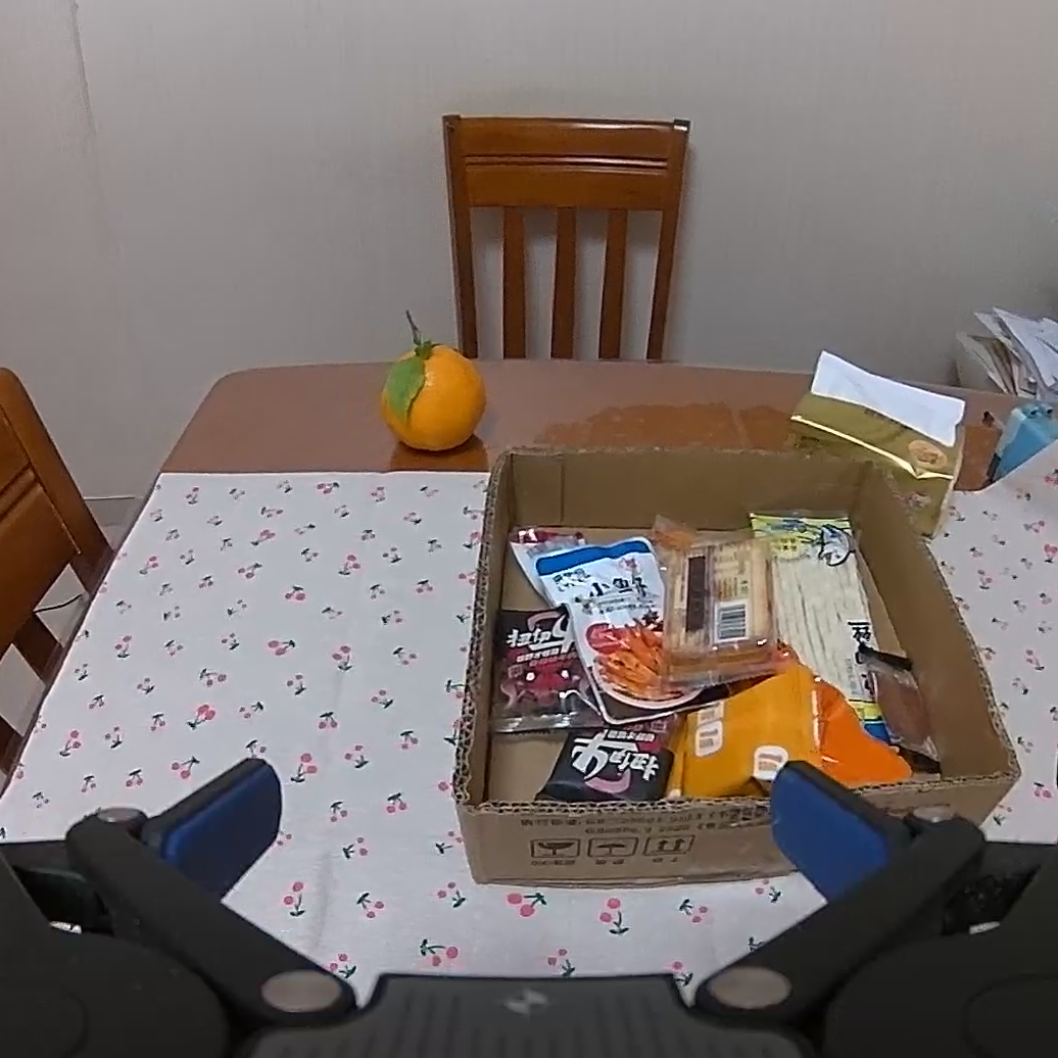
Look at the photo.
> What's the actual width across the orange?
7.8 centimeters
> Distance of the orange located at 434,391 relative to the cardboard box located at 611,493?
16.0 centimeters
